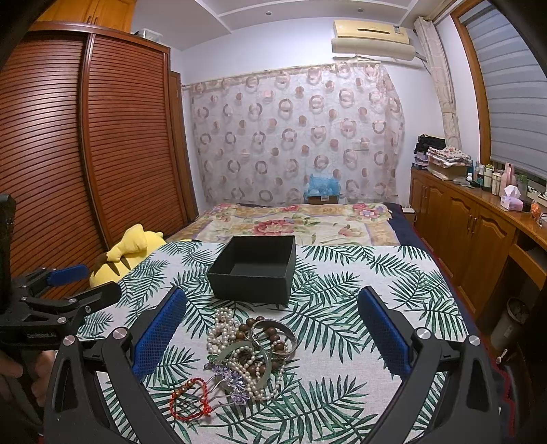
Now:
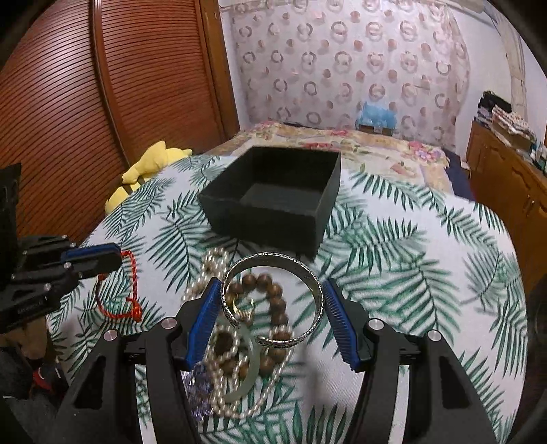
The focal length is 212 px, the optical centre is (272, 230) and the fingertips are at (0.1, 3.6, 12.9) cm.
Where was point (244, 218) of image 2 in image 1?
[238, 287]
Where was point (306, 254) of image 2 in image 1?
[282, 303]
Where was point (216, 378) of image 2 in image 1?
[246, 377]
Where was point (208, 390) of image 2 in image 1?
[243, 384]
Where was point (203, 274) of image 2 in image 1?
[218, 324]
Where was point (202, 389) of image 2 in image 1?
[239, 385]
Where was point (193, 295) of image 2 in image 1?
[214, 338]
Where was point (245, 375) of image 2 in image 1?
[263, 372]
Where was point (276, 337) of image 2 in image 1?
[276, 349]
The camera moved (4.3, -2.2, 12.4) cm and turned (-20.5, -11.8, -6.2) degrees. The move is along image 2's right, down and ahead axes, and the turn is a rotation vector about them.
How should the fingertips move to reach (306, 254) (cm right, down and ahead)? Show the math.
Match in image 1: (282, 303)
Lens distortion: too large to triangulate
Estimated depth: about 19.9 cm
Right of the camera = (x - centre x) * depth / focal length = (306 - 272) * 19.9 / 212 = 3.2 cm
Down from the camera = (y - centre y) * depth / focal length = (254 - 230) * 19.9 / 212 = 2.3 cm
From the fingertips = (right, down, depth) - fingertips = (3.2, 2.3, 19.9) - (0.1, 3.6, 12.9) = (3.1, -1.3, 7.0) cm
Between the fingers? no
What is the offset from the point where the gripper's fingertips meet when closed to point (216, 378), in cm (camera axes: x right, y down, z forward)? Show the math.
Match in image 1: (246, 377)
Lens distortion: significant, but it mostly cancels in the depth
Without the rotation = (246, 377) rotated by (20.5, 11.8, 6.2) degrees = (281, 282)
Shift in y = 282 - 378 = -96 px
Pixels from centre = 282 - 230 = 52 px
Depth = (focal length * move down - pixels from centre * move ahead) / shift = (212 * (-2.2) - 52 * 12.4) / (-96) = (-466.4 - 644.8) / (-96) = -1111.2 / (-96) = 11.6 cm
Right of the camera: about -3.8 cm
Down from the camera: about 10.2 cm
From the fingertips = (right, down, depth) - fingertips = (-3.8, 10.2, 11.6) - (0.1, 3.6, 12.9) = (-3.9, 6.6, -1.3) cm
Between the fingers? no
